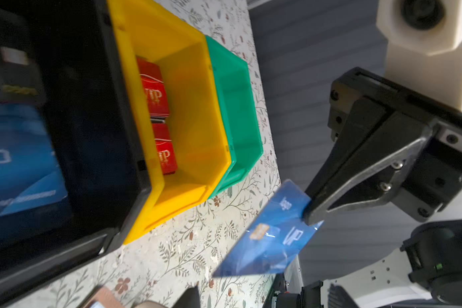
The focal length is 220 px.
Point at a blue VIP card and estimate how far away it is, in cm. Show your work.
Position in the image: (277, 234)
Endpoints: (245, 274), (308, 196)
Size in pixels = √((308 − 245)² + (274 − 196)²) = 100 px
Real size ≈ 5.3 cm
Distance = focal length × real size ÷ size in pixels = 220 × 5.3 ÷ 100 = 11.7 cm
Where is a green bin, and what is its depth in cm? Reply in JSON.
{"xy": [231, 72], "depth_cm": 35.5}
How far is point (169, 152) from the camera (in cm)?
26.6
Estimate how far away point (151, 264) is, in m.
0.241
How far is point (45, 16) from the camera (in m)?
0.149
